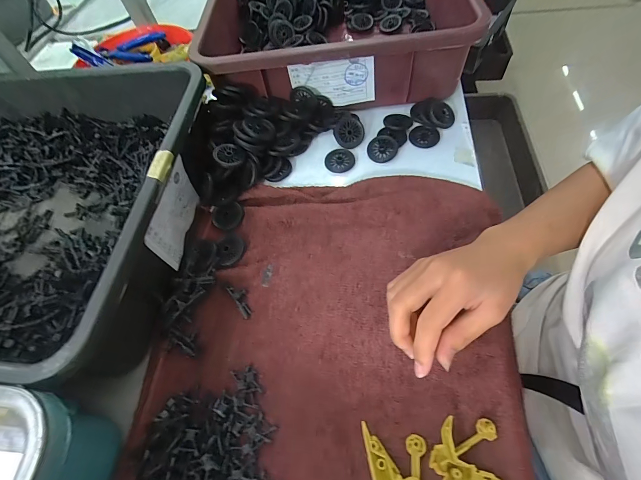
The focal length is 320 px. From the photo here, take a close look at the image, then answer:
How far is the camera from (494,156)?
94.0 cm

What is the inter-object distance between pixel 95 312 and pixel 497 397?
32.3 cm

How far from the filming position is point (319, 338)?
0.30 meters

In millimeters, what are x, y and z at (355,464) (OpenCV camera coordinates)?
(27, 174, 248)

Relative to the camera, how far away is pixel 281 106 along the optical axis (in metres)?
0.41

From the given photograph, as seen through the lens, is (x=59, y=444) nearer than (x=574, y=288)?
Yes

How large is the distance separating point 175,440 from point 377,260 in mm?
237

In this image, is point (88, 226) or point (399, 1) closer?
point (88, 226)

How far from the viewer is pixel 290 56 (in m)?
0.37

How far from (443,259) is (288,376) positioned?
16.9cm

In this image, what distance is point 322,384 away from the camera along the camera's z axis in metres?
0.28

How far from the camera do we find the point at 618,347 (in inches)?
9.03

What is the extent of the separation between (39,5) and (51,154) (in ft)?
1.91

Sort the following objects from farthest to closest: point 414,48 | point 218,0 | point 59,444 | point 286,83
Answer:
point 218,0 > point 286,83 > point 414,48 > point 59,444

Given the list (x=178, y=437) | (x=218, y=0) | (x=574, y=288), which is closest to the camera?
(x=178, y=437)

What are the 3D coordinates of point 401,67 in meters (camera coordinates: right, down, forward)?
(0.098, -0.209, 0.387)

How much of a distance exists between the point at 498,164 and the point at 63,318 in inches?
40.72

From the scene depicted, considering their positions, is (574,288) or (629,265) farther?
(574,288)

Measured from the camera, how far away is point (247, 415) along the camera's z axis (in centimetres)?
27.1

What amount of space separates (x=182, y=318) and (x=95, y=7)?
818mm

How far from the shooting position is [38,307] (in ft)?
1.03

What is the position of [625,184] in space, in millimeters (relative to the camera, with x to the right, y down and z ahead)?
(240, -43, 252)

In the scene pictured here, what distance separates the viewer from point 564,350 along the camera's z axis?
0.33 meters
